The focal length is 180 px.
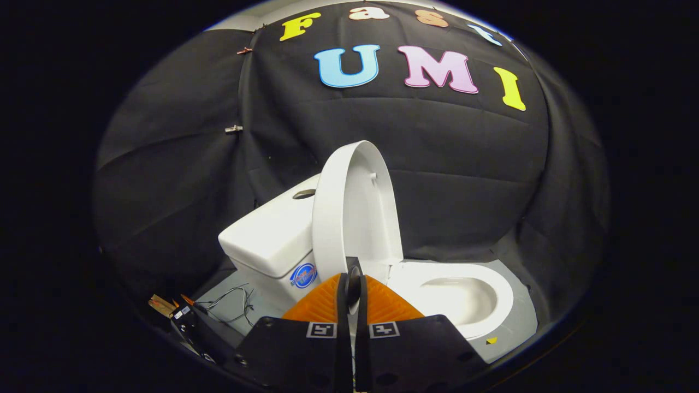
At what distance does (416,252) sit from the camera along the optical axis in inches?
39.51

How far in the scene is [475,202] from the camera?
78.9cm

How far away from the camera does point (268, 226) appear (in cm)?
24.5

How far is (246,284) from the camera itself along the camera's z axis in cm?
83.4

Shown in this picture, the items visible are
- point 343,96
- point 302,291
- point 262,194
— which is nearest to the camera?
point 302,291

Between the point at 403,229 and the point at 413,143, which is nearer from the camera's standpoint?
the point at 413,143

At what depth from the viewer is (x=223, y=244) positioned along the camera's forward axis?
22.6 centimetres

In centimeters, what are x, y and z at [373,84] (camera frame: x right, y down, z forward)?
(8.5, -62.1, 63.7)

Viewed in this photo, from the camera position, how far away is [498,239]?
89.6 centimetres

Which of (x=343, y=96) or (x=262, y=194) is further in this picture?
(x=262, y=194)

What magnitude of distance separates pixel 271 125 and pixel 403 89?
2.298ft

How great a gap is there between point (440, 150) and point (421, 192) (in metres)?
0.255

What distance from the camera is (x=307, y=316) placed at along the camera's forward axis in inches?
3.13

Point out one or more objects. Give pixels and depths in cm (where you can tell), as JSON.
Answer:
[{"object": "dark box", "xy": [188, 322]}, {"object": "small clip", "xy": [234, 129], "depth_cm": 76.2}, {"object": "white toilet bowl", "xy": [462, 297]}, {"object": "tank", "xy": [270, 234], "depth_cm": 22.5}, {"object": "grey floor panel", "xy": [516, 313]}, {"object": "raised toilet lid", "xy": [354, 213]}]

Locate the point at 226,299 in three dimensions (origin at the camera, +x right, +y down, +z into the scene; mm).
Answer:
(-764, 655, 699)

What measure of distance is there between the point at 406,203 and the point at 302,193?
2.059 feet

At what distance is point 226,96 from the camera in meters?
0.647

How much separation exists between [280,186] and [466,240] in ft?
3.857
